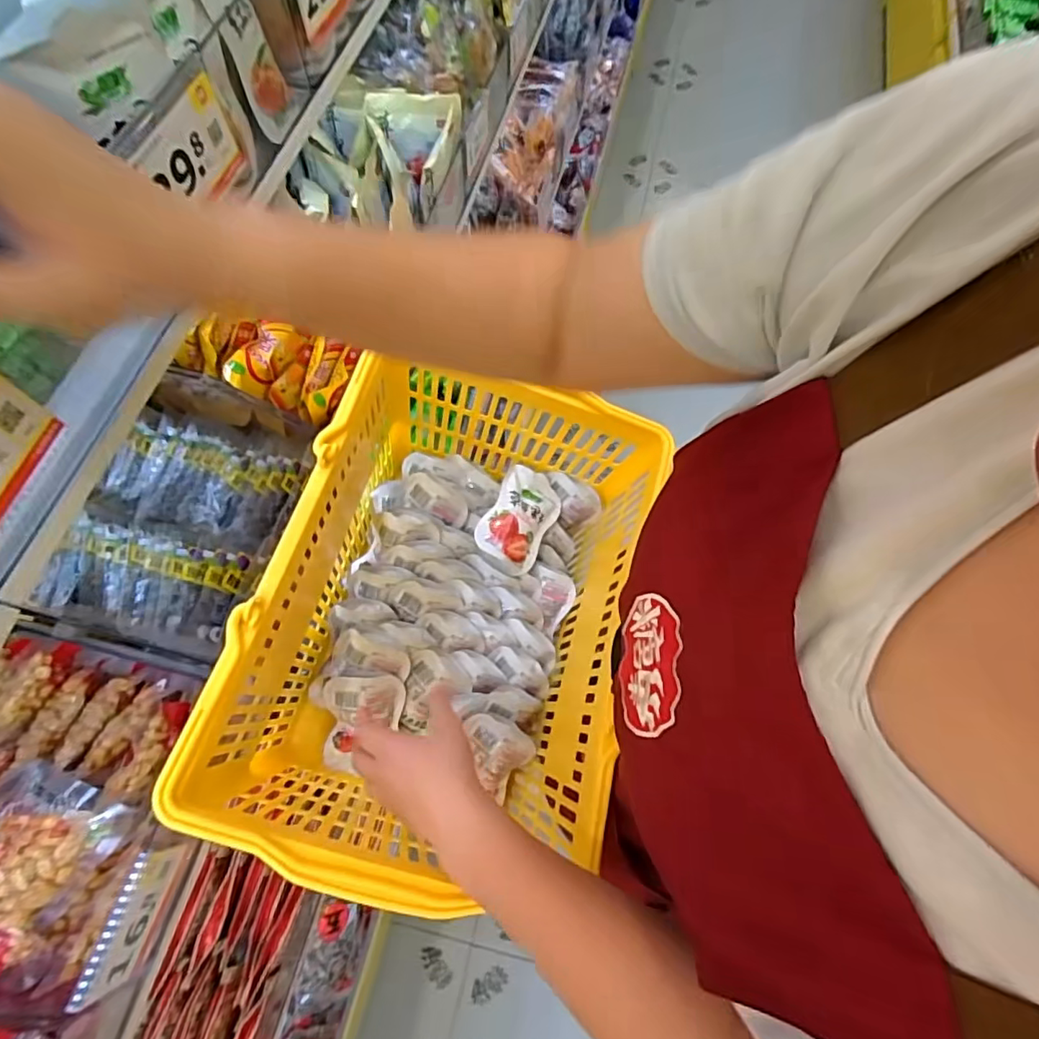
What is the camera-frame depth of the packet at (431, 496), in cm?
63.7
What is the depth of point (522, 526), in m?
0.64
